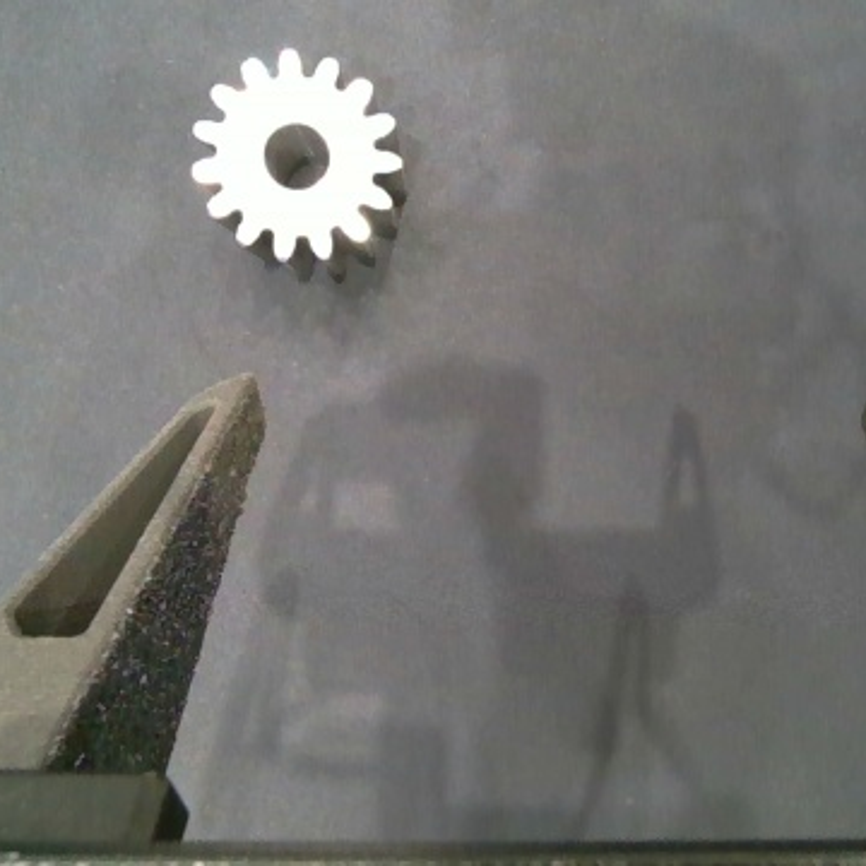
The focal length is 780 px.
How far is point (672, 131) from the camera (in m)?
0.227
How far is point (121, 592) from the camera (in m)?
0.081
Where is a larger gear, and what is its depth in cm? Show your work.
Pixel: (297, 131)
Edges: (224, 119), (395, 208)
Size in pixels = sqrt((395 - 224)**2 + (208 - 119)**2) = 193 px
Actual size ~ 4.6 cm
Depth = focal length * actual size / size in pixels = 780 * 4.6 / 193 = 18.6 cm
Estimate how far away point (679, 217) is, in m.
0.229
